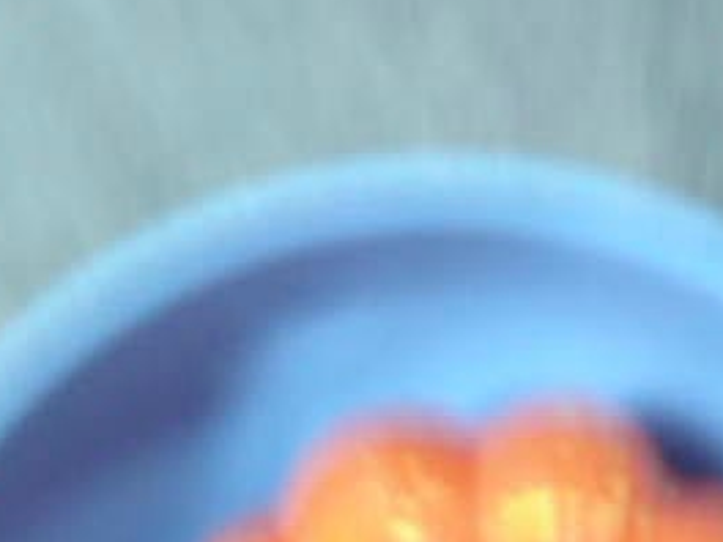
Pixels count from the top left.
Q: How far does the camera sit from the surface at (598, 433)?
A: It's 13 centimetres away.
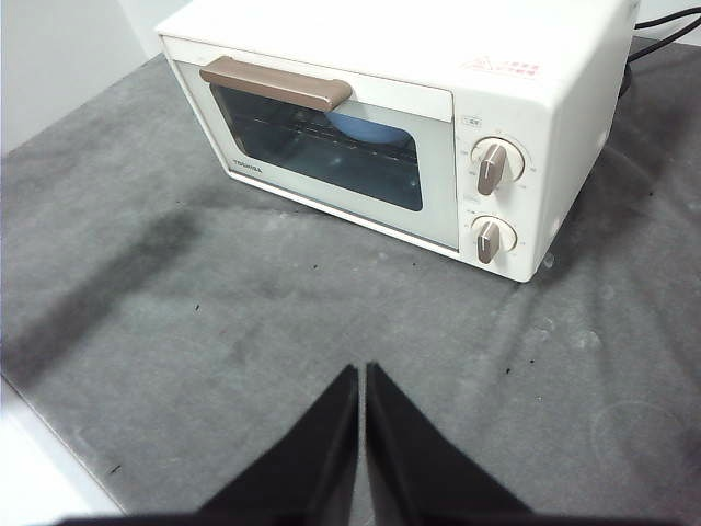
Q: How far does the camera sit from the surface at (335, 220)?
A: It's 53 centimetres away.
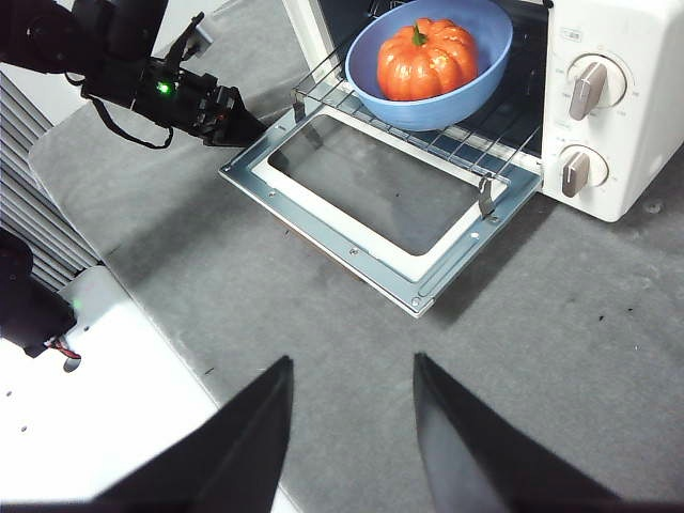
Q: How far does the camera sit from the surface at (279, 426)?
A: It's 11 centimetres away.
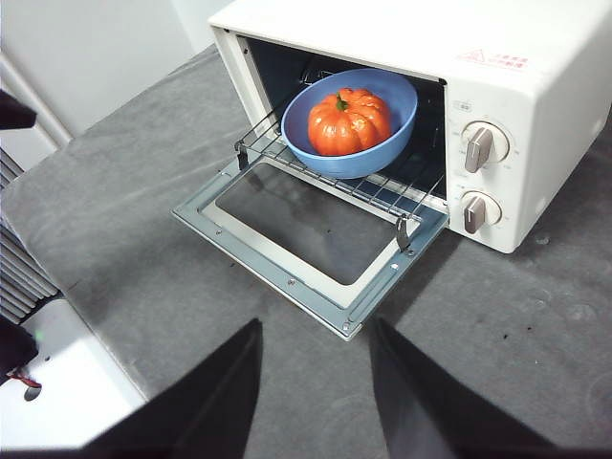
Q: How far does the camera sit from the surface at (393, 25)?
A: It's 36 centimetres away.
